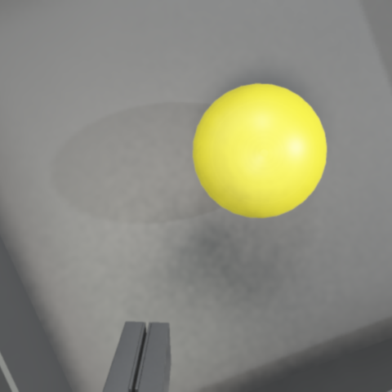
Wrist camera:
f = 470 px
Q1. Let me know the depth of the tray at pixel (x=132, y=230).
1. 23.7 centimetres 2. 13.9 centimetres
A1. 1

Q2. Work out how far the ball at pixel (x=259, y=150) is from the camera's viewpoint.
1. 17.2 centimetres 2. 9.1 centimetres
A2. 1

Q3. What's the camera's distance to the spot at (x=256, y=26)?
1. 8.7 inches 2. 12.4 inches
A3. 1

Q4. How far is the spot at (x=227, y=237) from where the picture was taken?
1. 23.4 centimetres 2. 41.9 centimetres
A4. 1

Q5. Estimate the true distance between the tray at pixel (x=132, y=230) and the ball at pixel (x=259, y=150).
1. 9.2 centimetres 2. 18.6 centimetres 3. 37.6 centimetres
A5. 1

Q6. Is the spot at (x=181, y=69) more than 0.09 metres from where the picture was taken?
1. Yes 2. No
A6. 1

